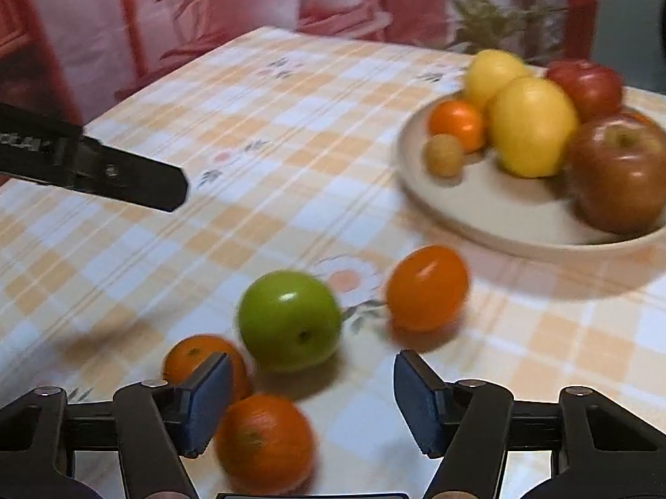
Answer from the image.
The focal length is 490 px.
the green fruit width (real) (cm) = 4
closer one (the lemon at (533, 120), the green fruit) = green fruit
